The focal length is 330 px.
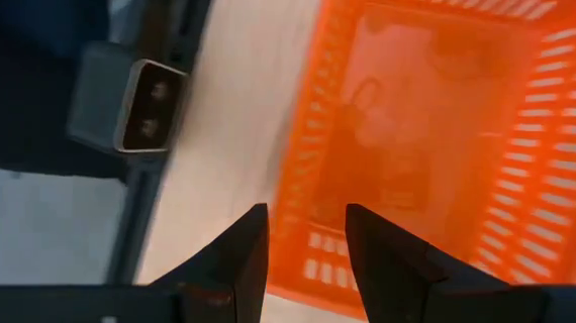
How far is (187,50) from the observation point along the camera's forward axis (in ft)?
0.589

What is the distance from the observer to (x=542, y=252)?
131 millimetres

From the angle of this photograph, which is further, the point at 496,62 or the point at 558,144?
the point at 496,62

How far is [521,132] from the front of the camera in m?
0.157

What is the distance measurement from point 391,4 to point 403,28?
14 mm

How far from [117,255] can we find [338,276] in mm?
138

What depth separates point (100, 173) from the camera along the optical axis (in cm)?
19.6

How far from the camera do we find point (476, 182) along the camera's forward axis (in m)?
0.170

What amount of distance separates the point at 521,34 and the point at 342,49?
90mm

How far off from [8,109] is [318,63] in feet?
0.663

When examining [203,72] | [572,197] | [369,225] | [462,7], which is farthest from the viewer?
[203,72]

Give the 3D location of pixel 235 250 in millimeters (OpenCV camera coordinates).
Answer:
(-11, 19, 72)

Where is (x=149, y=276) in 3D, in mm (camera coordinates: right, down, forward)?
(-86, 71, 200)

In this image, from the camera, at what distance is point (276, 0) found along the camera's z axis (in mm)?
174

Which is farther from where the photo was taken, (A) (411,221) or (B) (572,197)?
(A) (411,221)

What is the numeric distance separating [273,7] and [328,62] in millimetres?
62

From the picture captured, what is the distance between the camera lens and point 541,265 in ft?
0.425

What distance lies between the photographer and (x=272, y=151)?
18.3 centimetres

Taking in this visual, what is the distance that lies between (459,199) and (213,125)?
138 millimetres

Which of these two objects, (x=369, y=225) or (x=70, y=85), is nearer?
(x=369, y=225)

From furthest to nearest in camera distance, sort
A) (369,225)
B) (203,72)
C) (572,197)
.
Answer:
1. (203,72)
2. (572,197)
3. (369,225)

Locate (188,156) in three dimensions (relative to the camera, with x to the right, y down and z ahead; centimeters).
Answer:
(-5.8, -0.3, 18.9)

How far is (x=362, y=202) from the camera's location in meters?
0.178
